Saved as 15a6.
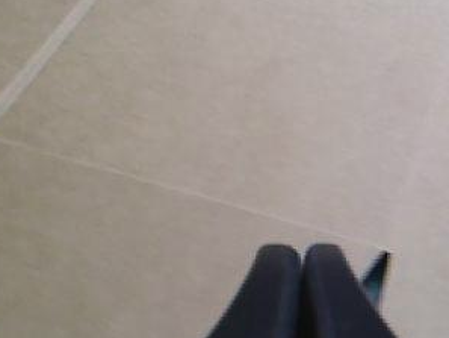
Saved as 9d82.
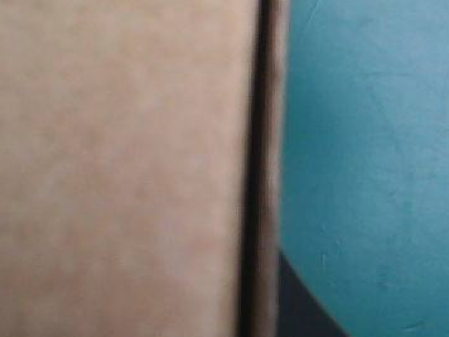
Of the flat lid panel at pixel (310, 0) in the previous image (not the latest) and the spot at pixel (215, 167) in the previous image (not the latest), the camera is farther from the flat lid panel at pixel (310, 0) in the previous image (not the latest).
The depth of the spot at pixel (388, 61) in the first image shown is thirty-six centimetres.
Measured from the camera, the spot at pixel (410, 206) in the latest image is twenty-five centimetres away.
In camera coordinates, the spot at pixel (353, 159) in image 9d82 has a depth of twenty-five centimetres.
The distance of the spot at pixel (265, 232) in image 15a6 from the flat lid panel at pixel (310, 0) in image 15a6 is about fifteen centimetres.
